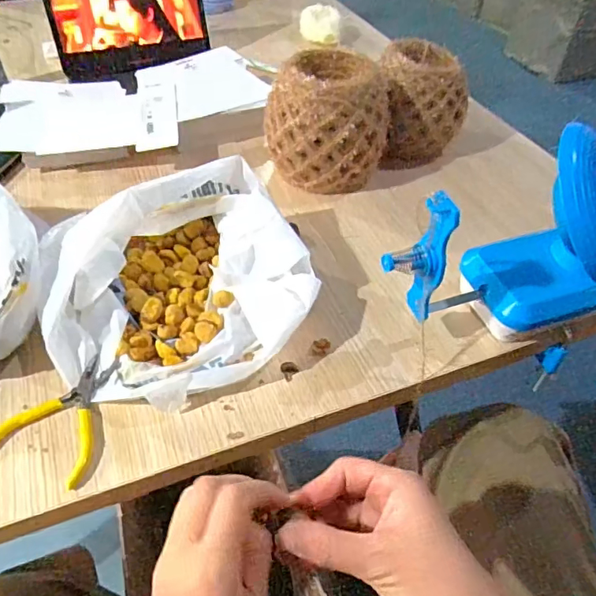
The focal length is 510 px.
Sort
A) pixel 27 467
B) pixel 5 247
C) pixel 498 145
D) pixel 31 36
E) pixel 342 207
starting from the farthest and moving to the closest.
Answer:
pixel 31 36 → pixel 498 145 → pixel 342 207 → pixel 5 247 → pixel 27 467

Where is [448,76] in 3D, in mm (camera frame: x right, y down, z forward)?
(193, -286, 652)

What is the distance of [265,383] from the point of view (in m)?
0.46

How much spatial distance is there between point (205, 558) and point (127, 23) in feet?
3.04

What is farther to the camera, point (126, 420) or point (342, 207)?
point (342, 207)

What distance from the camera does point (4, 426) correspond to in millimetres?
417

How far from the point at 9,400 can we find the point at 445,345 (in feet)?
1.30

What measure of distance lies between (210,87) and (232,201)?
1.027ft

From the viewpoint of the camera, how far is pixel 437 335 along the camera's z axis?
1.625 feet

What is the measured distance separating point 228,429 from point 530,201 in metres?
0.47

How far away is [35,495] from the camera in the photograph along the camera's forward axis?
0.38 meters

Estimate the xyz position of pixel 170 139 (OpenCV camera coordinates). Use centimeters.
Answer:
(-16.9, -21.1, 67.3)

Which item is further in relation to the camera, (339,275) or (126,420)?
(339,275)

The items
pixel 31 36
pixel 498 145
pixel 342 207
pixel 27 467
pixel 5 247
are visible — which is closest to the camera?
pixel 27 467

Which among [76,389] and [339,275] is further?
[339,275]

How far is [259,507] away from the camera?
0.30 meters

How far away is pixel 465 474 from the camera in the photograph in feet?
1.86

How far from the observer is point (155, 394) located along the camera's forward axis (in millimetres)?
413

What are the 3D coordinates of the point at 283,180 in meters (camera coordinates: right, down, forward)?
(-0.019, -0.156, 0.674)

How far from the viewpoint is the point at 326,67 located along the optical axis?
0.64 meters

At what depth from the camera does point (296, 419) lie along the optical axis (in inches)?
16.92

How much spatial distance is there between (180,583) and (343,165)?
0.48 m

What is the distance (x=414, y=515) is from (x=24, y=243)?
386 millimetres
